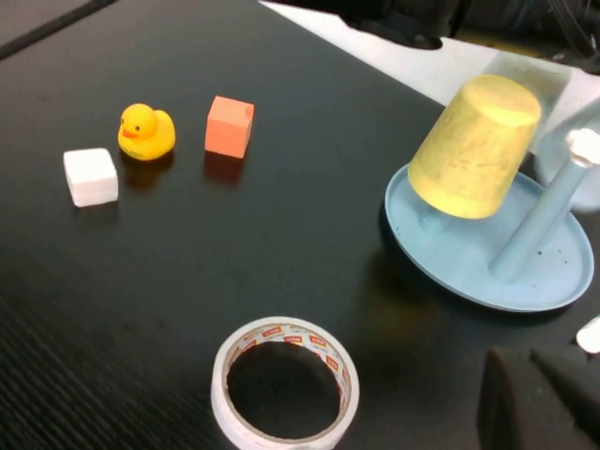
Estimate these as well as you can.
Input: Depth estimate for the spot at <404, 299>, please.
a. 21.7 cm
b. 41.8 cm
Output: b
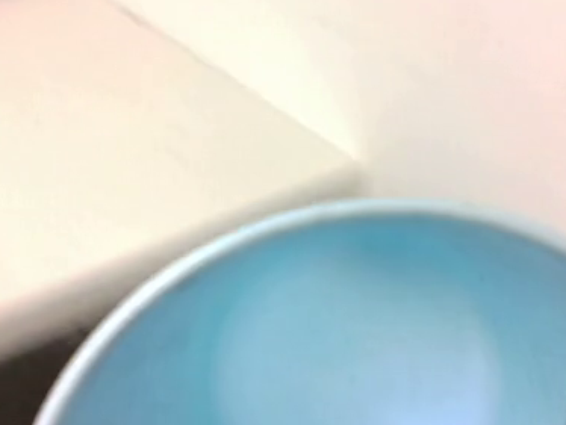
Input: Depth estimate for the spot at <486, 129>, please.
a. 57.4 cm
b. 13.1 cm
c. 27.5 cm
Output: a
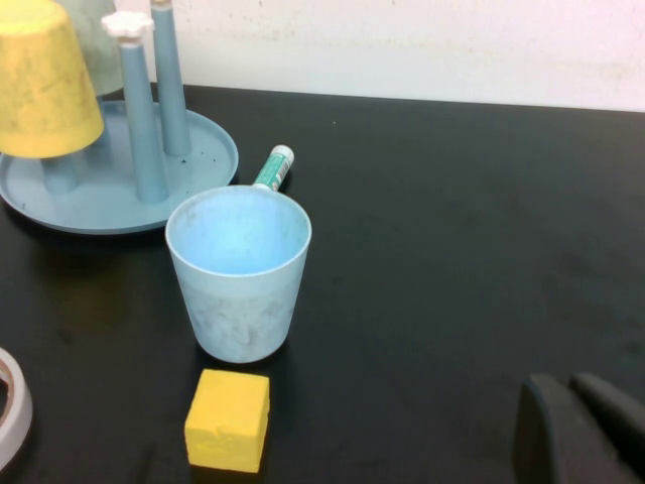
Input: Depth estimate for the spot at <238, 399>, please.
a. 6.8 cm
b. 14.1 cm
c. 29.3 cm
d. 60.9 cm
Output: c
